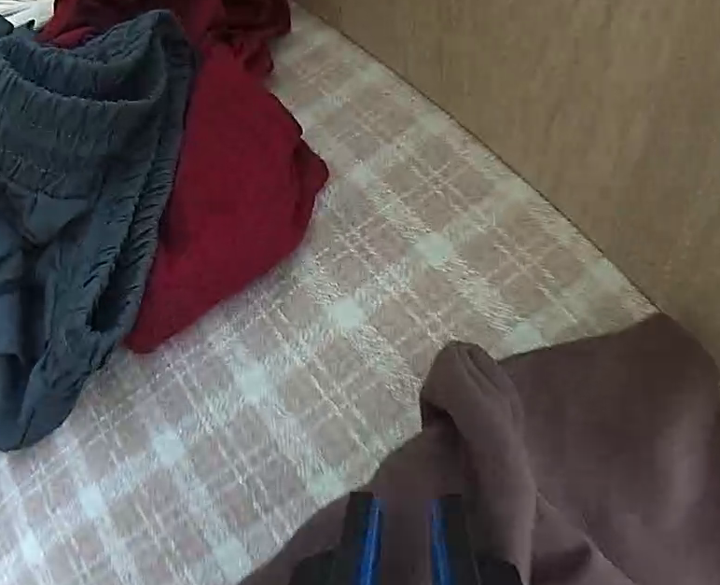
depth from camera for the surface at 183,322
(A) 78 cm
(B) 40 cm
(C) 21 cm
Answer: C
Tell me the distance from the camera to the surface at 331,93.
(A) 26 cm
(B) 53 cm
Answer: A
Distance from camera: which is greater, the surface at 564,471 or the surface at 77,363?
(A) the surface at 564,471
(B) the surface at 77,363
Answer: B
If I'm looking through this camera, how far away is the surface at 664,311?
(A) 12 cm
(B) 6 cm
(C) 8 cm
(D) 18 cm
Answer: D
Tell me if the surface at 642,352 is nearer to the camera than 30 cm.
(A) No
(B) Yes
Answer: B
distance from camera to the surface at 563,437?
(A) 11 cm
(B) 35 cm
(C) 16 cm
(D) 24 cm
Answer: C
